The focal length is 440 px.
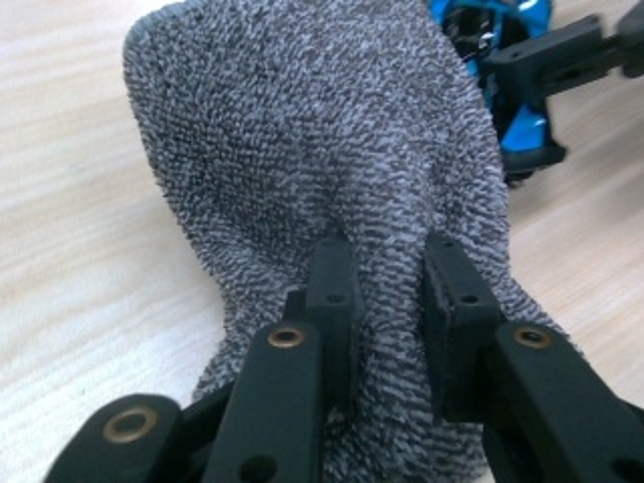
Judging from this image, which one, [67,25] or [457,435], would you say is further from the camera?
[67,25]

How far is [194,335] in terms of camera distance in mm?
156

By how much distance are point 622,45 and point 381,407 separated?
0.151 metres

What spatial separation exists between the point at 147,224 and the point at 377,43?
0.111 m

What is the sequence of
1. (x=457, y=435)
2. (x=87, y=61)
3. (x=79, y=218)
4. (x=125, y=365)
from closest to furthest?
(x=457, y=435) < (x=125, y=365) < (x=79, y=218) < (x=87, y=61)

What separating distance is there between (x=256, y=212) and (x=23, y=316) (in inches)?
3.99

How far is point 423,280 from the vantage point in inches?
3.54

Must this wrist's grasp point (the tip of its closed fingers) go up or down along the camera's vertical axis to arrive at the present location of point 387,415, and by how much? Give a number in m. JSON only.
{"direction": "down", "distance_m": 0.026}

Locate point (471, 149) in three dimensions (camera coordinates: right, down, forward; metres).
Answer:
(0.037, -0.022, 0.105)

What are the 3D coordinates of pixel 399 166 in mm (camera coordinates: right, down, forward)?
(17, -17, 97)

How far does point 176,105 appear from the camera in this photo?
105mm

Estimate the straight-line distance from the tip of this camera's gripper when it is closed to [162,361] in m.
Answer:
0.086

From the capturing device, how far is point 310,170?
10.0 cm

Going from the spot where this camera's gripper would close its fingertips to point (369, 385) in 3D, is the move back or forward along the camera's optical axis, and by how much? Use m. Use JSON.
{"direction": "back", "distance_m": 0.028}

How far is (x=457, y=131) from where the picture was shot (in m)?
0.106

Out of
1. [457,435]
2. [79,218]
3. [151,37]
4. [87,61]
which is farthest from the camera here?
[87,61]

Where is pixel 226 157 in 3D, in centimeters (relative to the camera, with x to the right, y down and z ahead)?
(-2.3, -2.0, 10.6)

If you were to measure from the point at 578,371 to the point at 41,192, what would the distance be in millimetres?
188

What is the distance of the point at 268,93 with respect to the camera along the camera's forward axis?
0.332ft

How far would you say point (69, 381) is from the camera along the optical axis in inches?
5.76

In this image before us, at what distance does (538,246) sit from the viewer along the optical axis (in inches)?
7.23

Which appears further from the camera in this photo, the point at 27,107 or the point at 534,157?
the point at 27,107

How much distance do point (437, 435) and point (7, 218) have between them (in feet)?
0.558

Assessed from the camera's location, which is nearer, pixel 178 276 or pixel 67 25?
pixel 178 276

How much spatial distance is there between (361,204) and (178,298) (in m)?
0.093

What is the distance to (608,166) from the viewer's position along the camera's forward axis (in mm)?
207

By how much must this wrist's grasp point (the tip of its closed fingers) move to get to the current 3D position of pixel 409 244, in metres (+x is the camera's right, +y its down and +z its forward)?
(0.004, -0.007, -0.020)
